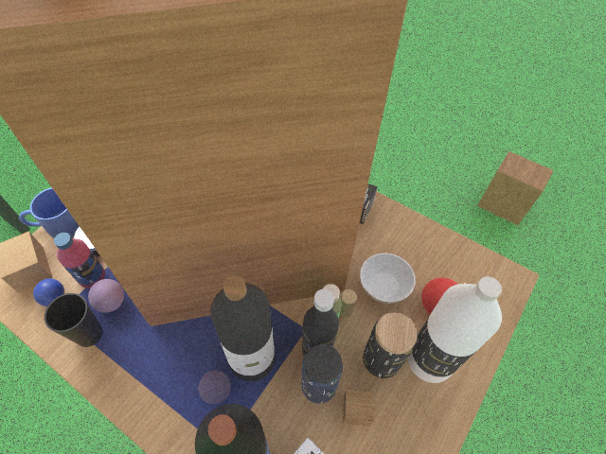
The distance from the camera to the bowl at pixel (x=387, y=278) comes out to 957 mm.
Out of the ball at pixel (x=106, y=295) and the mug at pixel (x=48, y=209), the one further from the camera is the mug.
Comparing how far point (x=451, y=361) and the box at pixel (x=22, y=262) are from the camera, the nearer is point (x=451, y=361).
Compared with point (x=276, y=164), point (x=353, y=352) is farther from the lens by 298 mm.
